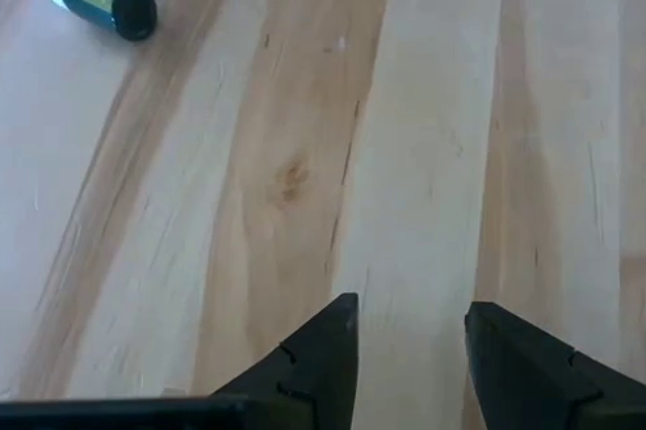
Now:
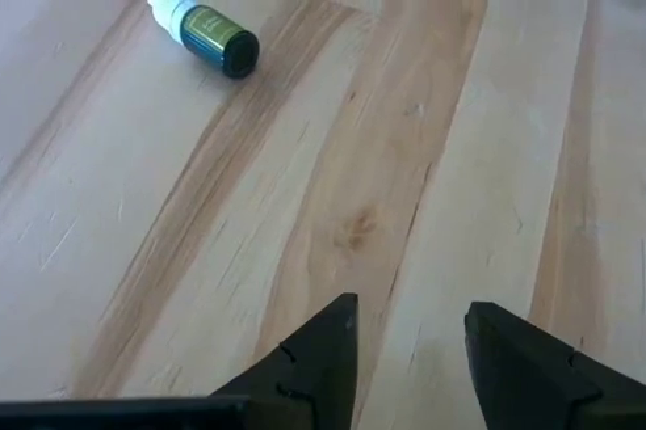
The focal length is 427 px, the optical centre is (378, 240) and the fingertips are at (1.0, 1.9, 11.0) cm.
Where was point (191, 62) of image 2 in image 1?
[84, 28]
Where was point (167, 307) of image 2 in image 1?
[102, 293]
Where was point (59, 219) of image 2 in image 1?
out of view
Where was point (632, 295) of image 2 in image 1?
[583, 203]
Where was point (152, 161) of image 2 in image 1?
[63, 142]
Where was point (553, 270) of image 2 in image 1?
[499, 192]
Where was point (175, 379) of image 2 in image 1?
[122, 367]
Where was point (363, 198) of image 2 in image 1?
[291, 147]
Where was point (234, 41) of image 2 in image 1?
[120, 3]
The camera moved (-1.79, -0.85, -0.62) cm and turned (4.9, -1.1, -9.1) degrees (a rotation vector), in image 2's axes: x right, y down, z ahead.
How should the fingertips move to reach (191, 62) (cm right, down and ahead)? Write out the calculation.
In image 1: (84, 28)
Lens distortion: small
Corrected for the turn = (84, 28) rotated by (-4.9, 1.1, 9.1) degrees = (140, 34)
Disparity in x = 140 - 191 = -51 px
Pixels from centre = 140 - 378 = -238 px
Depth = (focal length * move right - pixels from centre * move ahead) / disparity = (427 * (-1.79) - (-238) * (-0.62)) / (-51) = (-764.33 - 147.56) / (-51) = -911.89 / (-51) = 17.9 cm
Right of the camera ≈ -7.9 cm
Down from the camera ≈ -7.6 cm
Offset = (right, down, depth) - fingertips = (-7.9, -7.6, 17.9) - (1.0, 1.9, 11.0) = (-8.9, -9.5, 6.9) cm
Between the fingers? no
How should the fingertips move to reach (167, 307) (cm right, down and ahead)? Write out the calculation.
In image 1: (102, 293)
Lens distortion: small
Corrected for the turn = (102, 293) rotated by (-4.9, 1.1, 9.1) degrees = (103, 286)
Disparity in x = 103 - 167 = -64 px
Pixels from centre = 103 - 378 = -275 px
Depth = (focal length * move right - pixels from centre * move ahead) / disparity = (427 * (-1.79) - (-275) * (-0.62)) / (-64) = (-764.33 - 170.5) / (-64) = -934.83 / (-64) = 14.6 cm
Right of the camera = (x - centre x) * depth / focal length = (167 - 378) * 14.6 / 427 = -7.2 cm
Down from the camera = (y - centre y) * depth / focal length = (307 - 240) * 14.6 / 427 = 2.3 cm
Offset = (right, down, depth) - fingertips = (-7.2, 2.3, 14.6) - (1.0, 1.9, 11.0) = (-8.2, 0.4, 3.6) cm
Between the fingers? no
